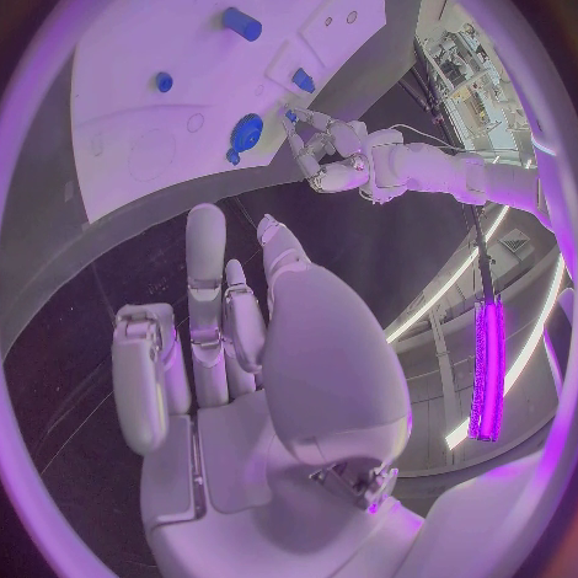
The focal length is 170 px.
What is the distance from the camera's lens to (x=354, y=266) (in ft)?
3.10

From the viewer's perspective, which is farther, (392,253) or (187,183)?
(392,253)

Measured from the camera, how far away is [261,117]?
22.7 cm

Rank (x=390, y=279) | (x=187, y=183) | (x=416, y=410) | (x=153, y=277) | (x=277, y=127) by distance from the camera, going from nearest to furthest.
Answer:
(x=187, y=183), (x=277, y=127), (x=153, y=277), (x=390, y=279), (x=416, y=410)

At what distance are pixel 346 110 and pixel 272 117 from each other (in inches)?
12.36

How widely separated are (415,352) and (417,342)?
0.14m

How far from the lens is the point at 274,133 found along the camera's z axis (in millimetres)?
293

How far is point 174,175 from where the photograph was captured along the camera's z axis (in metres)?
0.19

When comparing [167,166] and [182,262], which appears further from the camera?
[182,262]

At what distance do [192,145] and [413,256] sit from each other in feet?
3.67

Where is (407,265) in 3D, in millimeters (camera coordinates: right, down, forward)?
(734, -118, 875)

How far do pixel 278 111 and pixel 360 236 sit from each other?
30.09 inches

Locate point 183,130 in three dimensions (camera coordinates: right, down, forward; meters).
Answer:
(-0.130, -0.159, 0.145)

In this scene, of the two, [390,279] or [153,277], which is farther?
[390,279]

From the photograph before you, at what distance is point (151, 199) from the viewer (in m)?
0.18

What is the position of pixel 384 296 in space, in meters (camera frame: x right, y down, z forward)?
(0.625, 0.042, 0.989)

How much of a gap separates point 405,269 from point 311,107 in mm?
933

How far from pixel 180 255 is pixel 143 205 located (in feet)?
1.82

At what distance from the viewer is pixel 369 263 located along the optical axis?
0.92 meters

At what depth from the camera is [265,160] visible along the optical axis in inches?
14.20

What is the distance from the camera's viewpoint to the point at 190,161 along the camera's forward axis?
19.5 cm

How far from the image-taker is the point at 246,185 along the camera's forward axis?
401 mm

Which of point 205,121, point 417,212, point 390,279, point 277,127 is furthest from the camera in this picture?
point 390,279
